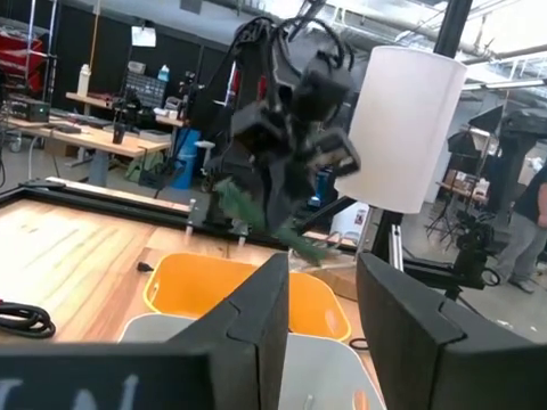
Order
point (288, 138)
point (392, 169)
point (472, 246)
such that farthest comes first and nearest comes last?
point (472, 246)
point (392, 169)
point (288, 138)

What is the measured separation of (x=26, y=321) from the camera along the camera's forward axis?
14.69 inches

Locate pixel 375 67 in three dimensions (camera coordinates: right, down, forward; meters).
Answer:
(0.164, -0.221, 0.585)

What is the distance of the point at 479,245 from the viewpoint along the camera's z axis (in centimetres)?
83.4

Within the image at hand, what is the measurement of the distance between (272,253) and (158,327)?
0.47 m

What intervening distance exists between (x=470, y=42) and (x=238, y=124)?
4845 mm

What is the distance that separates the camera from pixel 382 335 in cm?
8.3

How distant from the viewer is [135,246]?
0.64m

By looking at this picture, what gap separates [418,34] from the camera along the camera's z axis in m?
4.31

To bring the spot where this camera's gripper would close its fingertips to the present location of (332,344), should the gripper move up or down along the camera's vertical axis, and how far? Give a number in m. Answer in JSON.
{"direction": "down", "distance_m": 0.107}

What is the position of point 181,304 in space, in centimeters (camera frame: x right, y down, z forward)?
(-11.0, 12.0, 44.9)

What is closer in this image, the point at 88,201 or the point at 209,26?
the point at 88,201

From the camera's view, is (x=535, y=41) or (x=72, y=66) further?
(x=72, y=66)

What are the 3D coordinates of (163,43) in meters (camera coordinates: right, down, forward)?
(-1.356, -1.995, 4.627)

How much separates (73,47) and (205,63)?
151.3 cm

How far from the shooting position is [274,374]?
77 millimetres

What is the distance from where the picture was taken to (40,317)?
38.0 centimetres

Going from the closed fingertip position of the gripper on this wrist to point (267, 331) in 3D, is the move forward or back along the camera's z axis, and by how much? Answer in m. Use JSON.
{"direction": "back", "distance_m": 0.041}

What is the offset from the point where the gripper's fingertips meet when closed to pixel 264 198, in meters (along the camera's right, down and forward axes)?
(-0.025, -0.027, 0.305)

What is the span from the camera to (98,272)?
524 millimetres

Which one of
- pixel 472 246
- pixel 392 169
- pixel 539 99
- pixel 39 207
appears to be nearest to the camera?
pixel 392 169

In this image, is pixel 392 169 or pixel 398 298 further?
pixel 392 169

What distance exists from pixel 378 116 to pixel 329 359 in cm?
39.2

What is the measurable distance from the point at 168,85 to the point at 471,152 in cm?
379.7

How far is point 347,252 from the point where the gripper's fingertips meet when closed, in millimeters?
749

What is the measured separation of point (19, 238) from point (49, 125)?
1559mm

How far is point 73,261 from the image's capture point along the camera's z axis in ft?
1.76
